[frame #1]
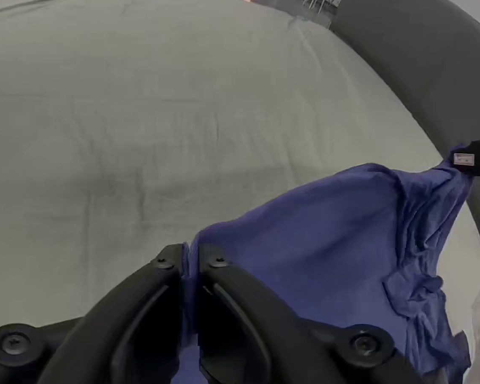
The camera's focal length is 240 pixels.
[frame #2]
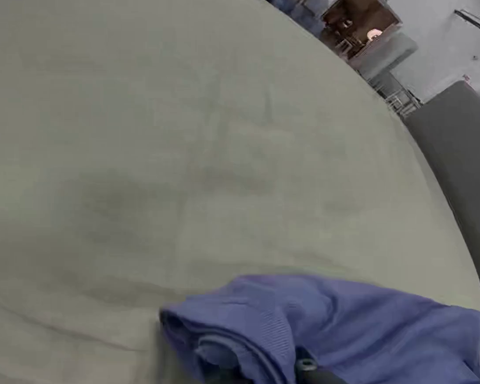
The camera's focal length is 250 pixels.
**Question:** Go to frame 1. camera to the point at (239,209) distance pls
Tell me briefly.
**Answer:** The point at (239,209) is at a depth of 13.0 inches.

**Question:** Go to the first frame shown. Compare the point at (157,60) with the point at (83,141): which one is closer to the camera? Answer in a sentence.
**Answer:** Looking at the point at (157,60) and the point at (83,141), what sits nearer the lens is the point at (83,141).

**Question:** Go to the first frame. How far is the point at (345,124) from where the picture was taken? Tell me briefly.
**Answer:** The point at (345,124) is at a depth of 22.1 inches.

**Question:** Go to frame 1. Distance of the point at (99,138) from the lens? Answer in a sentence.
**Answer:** The photo places the point at (99,138) at a depth of 11.6 inches.

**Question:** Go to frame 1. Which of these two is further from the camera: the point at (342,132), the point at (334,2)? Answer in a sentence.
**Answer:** Of the pair the point at (342,132) and the point at (334,2), the one farther out is the point at (334,2).

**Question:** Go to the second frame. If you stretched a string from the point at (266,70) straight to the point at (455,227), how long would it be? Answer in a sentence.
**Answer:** The 3D distance between the point at (266,70) and the point at (455,227) comes to 36.3 inches.

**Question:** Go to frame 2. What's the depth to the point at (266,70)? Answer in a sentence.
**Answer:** The photo places the point at (266,70) at a depth of 14.3 inches.

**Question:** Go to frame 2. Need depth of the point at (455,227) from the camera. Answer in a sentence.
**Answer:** From where the picture was taken, the point at (455,227) is about 28.4 inches away.

